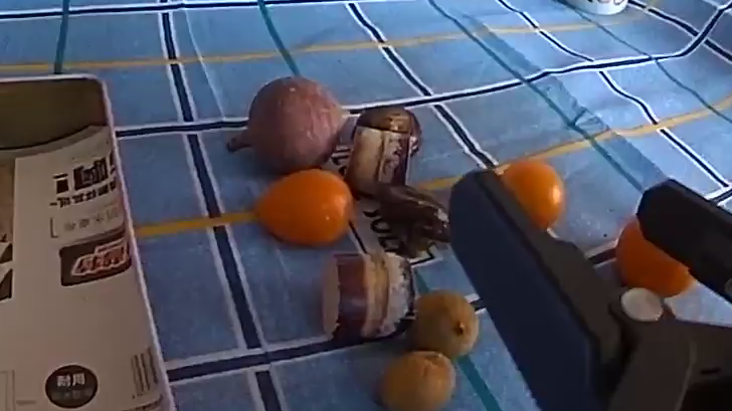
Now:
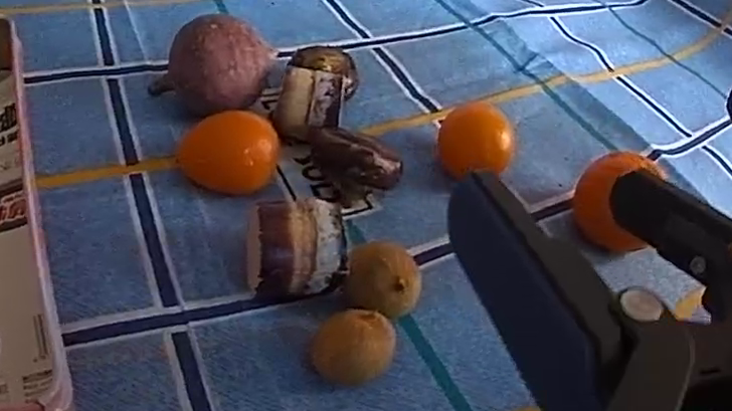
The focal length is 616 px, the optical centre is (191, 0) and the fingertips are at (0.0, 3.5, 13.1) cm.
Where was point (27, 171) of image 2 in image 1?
[127, 224]
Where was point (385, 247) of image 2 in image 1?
[448, 295]
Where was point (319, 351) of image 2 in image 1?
[387, 388]
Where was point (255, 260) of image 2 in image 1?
[333, 307]
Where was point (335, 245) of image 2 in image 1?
[404, 294]
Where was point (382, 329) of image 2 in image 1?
[444, 368]
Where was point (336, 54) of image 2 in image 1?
[401, 113]
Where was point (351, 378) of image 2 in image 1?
out of view
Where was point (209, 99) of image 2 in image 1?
[287, 158]
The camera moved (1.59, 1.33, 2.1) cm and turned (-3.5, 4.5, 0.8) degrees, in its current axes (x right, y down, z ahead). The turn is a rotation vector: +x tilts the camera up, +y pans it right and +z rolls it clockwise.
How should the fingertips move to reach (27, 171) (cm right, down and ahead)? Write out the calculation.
Match in image 1: (127, 224)
Lens distortion: too large to triangulate
Depth ≈ 18.7 cm
Right of the camera ≈ -5.3 cm
Down from the camera ≈ 5.5 cm
Offset = (right, down, depth) - fingertips = (-5.3, 5.5, 18.7) - (0.0, 3.5, 13.1) = (-5.3, 2.0, 5.6) cm
Between the fingers? no
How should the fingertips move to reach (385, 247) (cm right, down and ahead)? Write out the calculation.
Match in image 1: (448, 295)
Lens distortion: too large to triangulate
Depth ≈ 18.9 cm
Right of the camera ≈ 6.5 cm
Down from the camera ≈ 8.4 cm
Offset = (right, down, depth) - fingertips = (6.5, 8.4, 18.9) - (0.0, 3.5, 13.1) = (6.5, 4.9, 5.8) cm
Between the fingers? no
